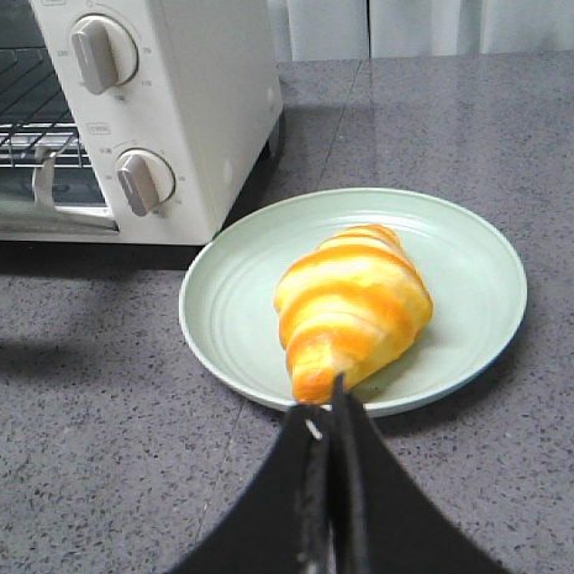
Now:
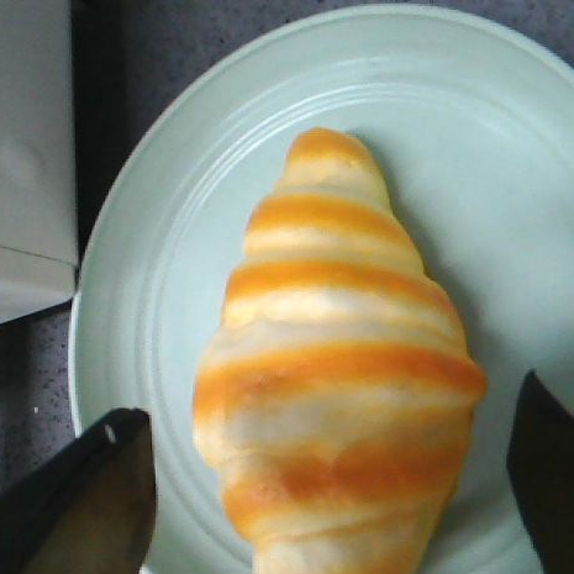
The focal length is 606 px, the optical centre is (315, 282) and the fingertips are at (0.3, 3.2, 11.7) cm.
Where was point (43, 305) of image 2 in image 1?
[196, 241]
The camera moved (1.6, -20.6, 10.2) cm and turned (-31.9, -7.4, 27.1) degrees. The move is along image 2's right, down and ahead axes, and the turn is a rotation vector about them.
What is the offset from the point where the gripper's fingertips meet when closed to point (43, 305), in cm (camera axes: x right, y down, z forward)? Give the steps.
Same point in image 1: (196, 241)
Lens distortion: small
Without the rotation = (196, 241) rotated by (31.9, 7.4, -27.1) degrees = (165, -77)
Parallax in y = -77 - 305 = -382 px
Pixels from centre = -77 - 282 = -359 px
Depth = (focal length · move down - pixels from centre · move ahead) / parallax = (606 · (-20.6) - (-359) · 10.2) / (-382) = (-12483.6 - (-3661.8)) / (-382) = -8821.8 / (-382) = 23.1 cm
Right of the camera = (x - centre x) · depth / focal length = (43 - 315) · 23.1 / 606 = -10.4 cm
Down from the camera = (y - centre y) · depth / focal length = (305 - 282) · 23.1 / 606 = 0.9 cm
From the fingertips = (right, down, depth) - fingertips = (-10.4, 0.9, 23.1) - (0.3, 3.2, 11.7) = (-10.7, -2.3, 11.4) cm
Would the fingertips close on that exact spot? no
